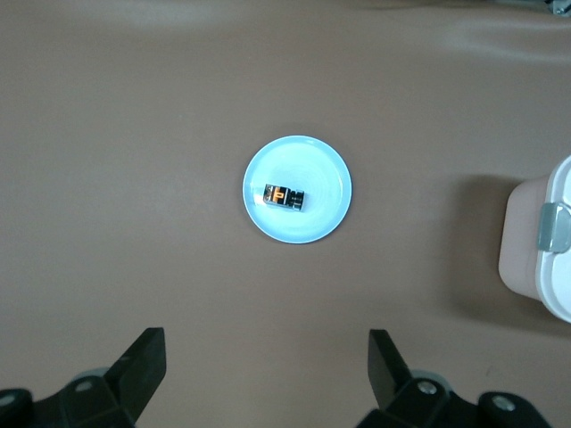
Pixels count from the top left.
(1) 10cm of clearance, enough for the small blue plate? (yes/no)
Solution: no
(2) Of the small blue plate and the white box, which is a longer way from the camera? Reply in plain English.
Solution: The more distant is the small blue plate.
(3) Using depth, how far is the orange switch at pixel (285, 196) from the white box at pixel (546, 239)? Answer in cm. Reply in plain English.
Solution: About 36.8cm apart.
